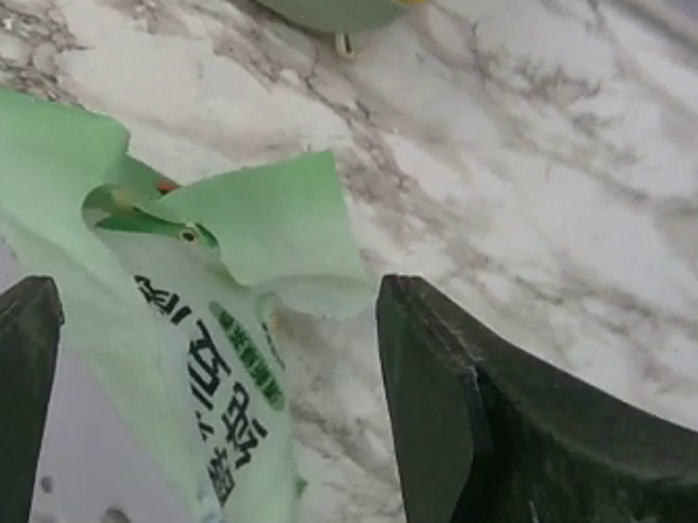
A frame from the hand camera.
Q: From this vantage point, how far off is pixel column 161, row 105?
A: 50.5 centimeters
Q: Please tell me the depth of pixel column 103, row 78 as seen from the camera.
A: 50.3 centimeters
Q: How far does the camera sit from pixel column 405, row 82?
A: 55.0 centimeters
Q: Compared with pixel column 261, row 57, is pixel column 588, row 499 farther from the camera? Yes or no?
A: no
